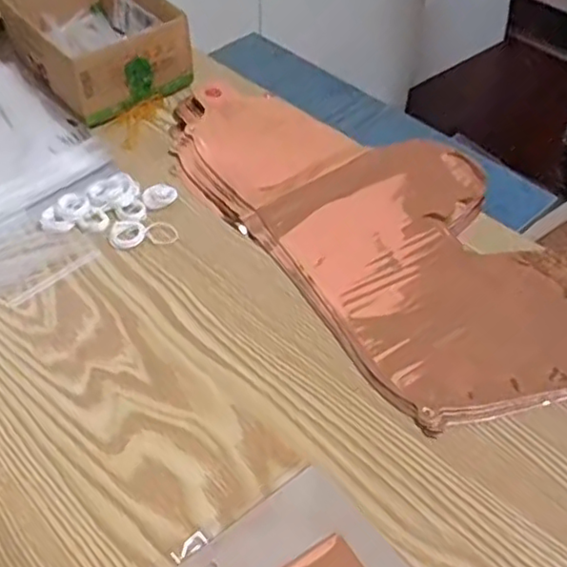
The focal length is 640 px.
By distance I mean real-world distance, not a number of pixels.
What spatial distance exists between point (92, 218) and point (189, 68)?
21.3cm

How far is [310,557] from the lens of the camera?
1.141ft

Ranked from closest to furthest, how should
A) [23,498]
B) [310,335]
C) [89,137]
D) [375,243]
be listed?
[23,498], [310,335], [375,243], [89,137]

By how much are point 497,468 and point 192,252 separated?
271 millimetres

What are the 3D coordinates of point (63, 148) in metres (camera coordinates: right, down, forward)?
(-0.202, -0.124, 0.584)

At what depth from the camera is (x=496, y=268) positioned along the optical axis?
50.4 cm

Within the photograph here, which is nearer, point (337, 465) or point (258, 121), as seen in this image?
point (337, 465)

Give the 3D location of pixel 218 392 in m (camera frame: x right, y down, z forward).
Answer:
(-0.043, 0.072, 0.426)

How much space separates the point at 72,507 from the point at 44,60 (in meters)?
0.436

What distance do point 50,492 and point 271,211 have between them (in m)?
0.273

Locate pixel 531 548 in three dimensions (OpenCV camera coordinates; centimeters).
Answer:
(13.8, 14.7, 36.3)

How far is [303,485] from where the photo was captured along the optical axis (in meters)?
0.383

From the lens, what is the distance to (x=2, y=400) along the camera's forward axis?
1.380 feet

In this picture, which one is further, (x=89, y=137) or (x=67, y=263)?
(x=89, y=137)

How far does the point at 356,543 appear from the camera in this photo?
0.357m

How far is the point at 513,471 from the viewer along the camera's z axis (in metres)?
0.392

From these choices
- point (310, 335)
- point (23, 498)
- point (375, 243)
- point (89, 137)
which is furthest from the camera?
point (89, 137)

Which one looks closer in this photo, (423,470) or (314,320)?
(423,470)

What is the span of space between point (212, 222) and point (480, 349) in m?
0.232

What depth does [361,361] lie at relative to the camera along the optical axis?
44.2 cm

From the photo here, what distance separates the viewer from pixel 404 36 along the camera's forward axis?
4.996ft

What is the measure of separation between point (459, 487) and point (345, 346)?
0.388ft

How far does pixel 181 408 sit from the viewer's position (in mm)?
417
